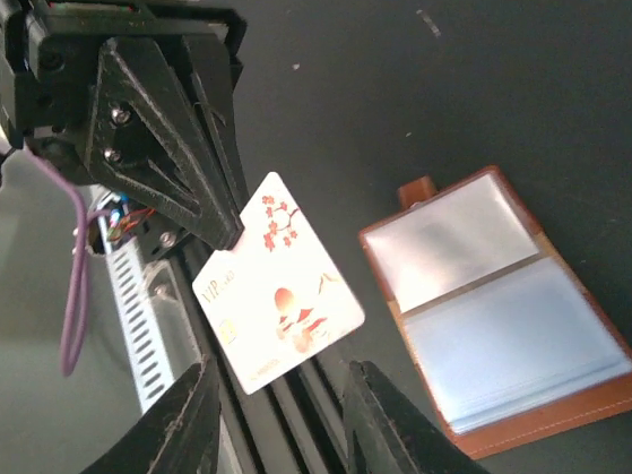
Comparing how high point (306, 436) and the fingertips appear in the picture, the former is lower.
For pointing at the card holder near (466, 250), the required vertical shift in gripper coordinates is down.
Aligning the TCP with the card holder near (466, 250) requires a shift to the right.
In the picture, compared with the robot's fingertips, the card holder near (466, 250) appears higher.
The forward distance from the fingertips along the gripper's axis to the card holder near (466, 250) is 17.6 centimetres.
